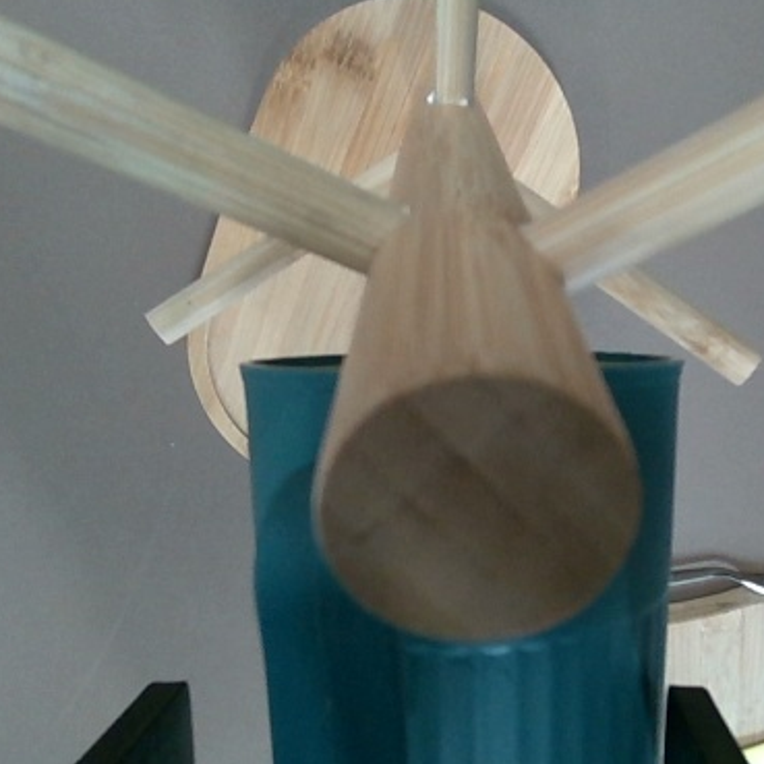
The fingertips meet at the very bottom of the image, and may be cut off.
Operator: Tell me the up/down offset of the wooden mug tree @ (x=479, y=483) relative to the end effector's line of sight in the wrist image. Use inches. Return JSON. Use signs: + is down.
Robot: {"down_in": -2.7}
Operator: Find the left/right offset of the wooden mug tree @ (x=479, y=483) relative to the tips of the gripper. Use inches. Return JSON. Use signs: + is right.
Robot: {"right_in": 0.4}
